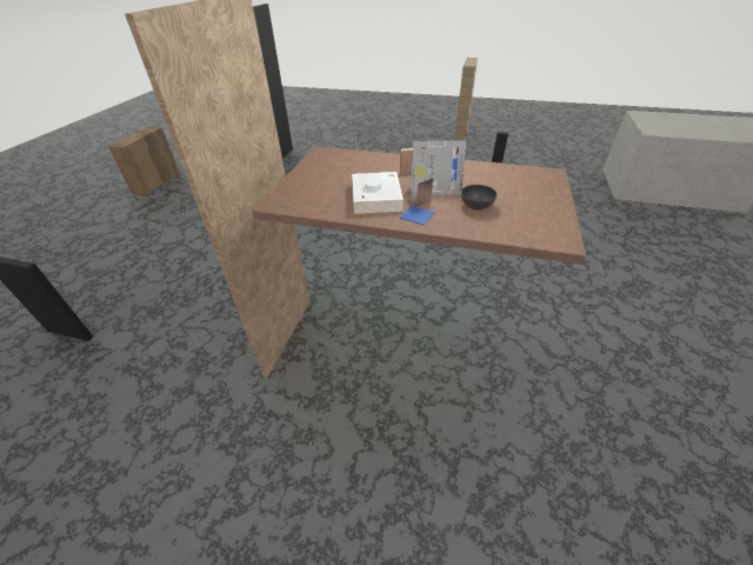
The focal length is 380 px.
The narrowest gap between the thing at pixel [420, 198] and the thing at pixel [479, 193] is 8.7 centimetres.
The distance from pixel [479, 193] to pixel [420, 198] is 18.6 centimetres.
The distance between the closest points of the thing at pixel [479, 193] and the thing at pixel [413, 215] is 8.9 centimetres.
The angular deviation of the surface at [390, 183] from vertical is 89°.
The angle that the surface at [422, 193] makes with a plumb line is 0°.
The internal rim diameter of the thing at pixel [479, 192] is 9.9 centimetres.
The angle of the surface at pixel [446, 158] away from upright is 19°.
